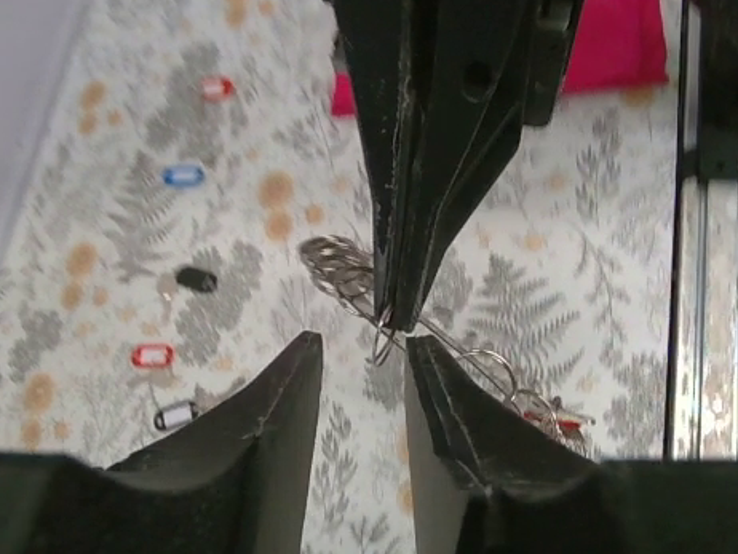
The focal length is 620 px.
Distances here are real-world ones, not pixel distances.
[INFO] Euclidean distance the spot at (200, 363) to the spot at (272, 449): 21.3 in
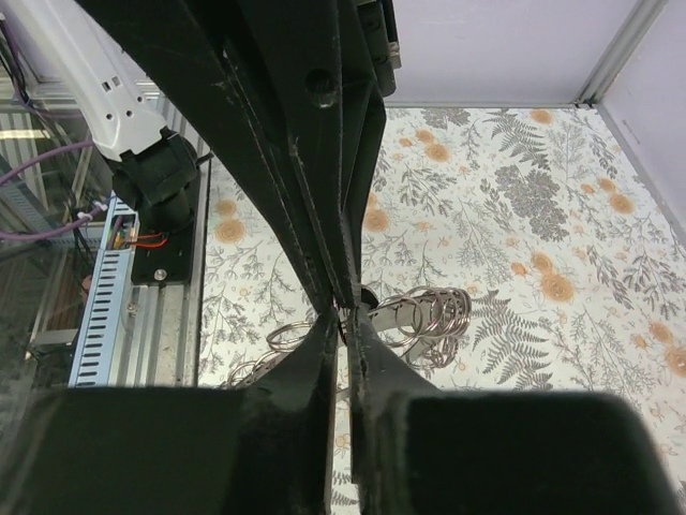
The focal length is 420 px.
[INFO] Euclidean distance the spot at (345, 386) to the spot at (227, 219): 20.8 in
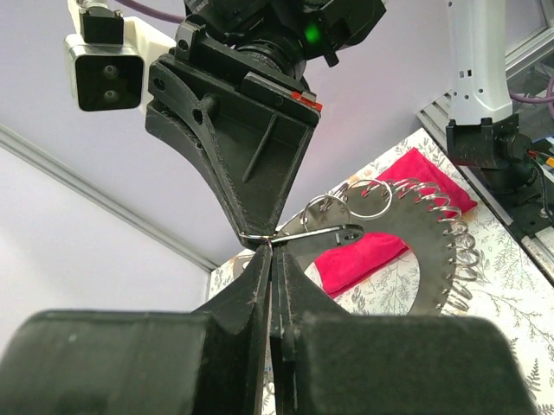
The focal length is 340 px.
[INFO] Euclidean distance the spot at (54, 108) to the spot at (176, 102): 28.3 in
